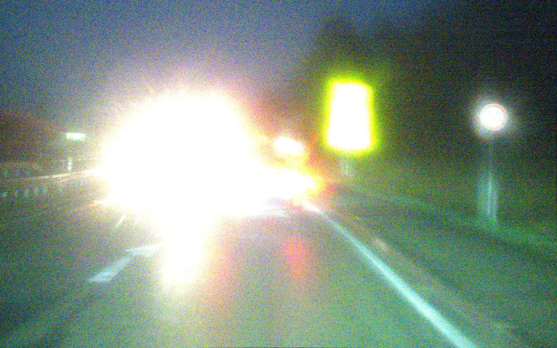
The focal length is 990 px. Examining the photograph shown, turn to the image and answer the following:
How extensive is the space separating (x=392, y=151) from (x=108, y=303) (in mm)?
46950

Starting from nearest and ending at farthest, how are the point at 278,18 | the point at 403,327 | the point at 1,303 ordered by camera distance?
the point at 403,327 → the point at 1,303 → the point at 278,18

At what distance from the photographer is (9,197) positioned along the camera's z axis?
83.7ft

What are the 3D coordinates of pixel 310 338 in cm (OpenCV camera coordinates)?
(28, 138, 819)

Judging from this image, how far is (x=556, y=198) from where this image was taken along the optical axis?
84.4 feet

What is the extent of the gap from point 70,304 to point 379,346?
347cm

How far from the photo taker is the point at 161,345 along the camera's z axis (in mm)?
8029

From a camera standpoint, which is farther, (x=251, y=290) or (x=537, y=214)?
(x=537, y=214)

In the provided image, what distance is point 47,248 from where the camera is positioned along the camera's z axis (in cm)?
1621

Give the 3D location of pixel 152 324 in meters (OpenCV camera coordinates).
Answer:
(-1.11, 1.37, 8.90)

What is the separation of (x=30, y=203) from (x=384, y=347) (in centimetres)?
1904

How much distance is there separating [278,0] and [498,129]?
114ft

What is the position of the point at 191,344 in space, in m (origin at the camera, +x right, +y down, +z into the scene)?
(-0.68, 1.39, 8.01)

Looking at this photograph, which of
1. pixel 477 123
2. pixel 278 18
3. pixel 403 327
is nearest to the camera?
pixel 403 327

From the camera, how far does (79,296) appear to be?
1043 centimetres

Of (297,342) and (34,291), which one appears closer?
(297,342)

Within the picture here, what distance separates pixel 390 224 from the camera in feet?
184

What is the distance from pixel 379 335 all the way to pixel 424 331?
49cm

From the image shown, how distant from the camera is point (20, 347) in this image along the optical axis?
309 inches

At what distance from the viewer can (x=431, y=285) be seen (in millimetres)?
11127

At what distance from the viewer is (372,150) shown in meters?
56.4

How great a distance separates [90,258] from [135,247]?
4.85 ft

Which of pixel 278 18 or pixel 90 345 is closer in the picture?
pixel 90 345
